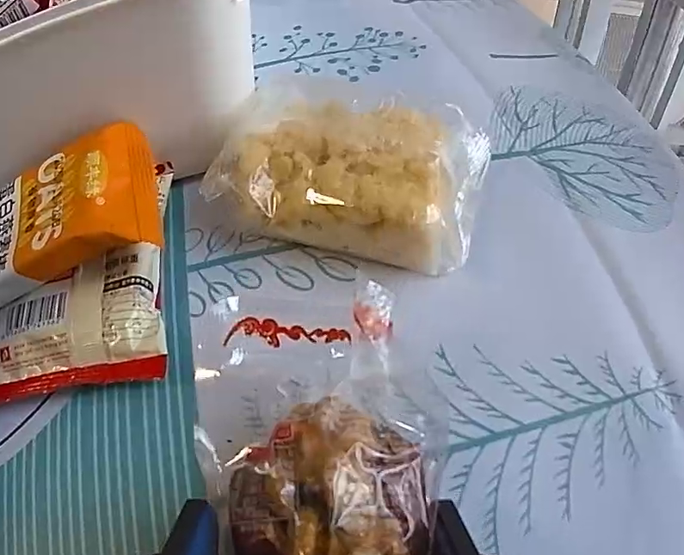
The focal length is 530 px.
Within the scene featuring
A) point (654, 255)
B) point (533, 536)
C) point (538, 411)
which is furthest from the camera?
point (654, 255)

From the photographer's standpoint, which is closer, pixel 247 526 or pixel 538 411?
pixel 247 526

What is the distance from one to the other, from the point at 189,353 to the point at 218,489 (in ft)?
0.145

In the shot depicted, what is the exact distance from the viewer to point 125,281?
15.4 cm

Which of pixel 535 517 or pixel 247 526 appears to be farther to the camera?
pixel 535 517

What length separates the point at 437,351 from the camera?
154 mm

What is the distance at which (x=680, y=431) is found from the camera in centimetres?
13.6

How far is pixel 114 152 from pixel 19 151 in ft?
0.137

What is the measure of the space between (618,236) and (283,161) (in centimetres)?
12.7

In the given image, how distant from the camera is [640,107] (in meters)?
0.340

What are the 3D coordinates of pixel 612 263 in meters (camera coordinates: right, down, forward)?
(0.098, -0.009, 0.175)

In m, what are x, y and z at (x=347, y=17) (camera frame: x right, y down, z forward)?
(0.005, -0.159, 0.291)

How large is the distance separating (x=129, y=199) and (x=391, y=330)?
0.087 metres

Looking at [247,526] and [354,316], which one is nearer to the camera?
[247,526]

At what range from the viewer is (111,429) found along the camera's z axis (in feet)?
0.458

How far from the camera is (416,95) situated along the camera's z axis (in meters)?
0.235

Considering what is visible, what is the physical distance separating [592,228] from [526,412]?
0.278 ft

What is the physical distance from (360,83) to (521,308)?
13.8 centimetres

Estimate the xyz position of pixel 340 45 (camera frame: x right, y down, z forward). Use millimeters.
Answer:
(0, -127, 268)

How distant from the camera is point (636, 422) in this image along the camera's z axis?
0.138 meters

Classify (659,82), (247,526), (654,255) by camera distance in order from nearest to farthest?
(247,526) < (654,255) < (659,82)

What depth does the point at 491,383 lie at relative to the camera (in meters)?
0.147

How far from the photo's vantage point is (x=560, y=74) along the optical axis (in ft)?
0.837
